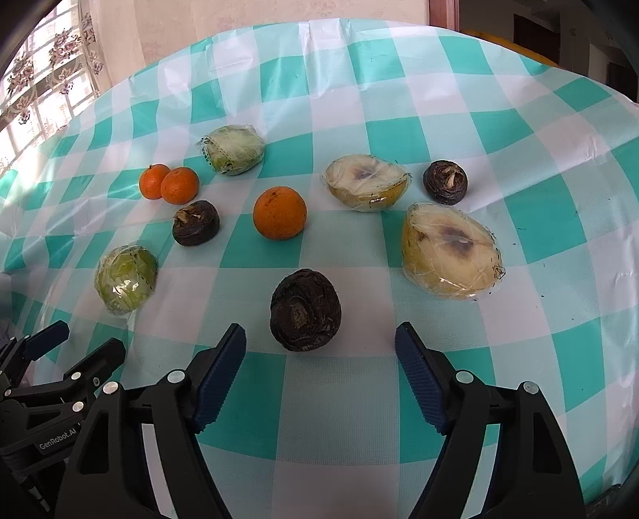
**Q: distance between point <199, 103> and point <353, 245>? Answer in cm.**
Roughly 28.5 centimeters

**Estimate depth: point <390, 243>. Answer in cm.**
Roughly 16.4 centimeters

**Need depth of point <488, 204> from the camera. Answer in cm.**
Roughly 16.4 centimeters

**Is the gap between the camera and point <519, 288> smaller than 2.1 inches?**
No

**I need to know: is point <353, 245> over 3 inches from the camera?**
Yes

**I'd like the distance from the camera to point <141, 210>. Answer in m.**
Roughly 0.233 meters

